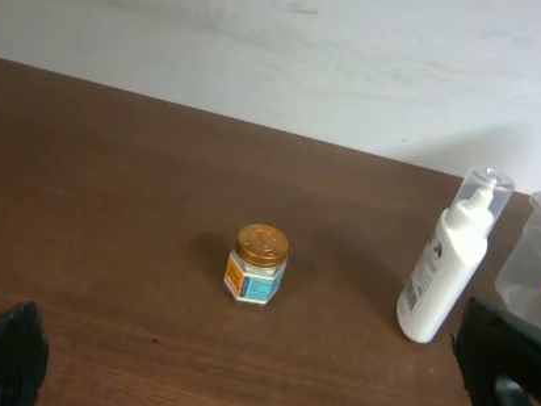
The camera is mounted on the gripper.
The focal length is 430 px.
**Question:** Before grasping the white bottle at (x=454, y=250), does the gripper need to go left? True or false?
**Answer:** False

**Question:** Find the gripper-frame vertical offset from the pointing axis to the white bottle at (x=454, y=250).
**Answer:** It's 3.9 inches down in the gripper's frame.

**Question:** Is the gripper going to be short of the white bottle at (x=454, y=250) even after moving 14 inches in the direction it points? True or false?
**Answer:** False

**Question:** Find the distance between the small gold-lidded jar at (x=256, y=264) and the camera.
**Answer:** Close to 11.9 inches.

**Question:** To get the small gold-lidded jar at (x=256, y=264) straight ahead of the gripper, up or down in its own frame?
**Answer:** You'd move down.

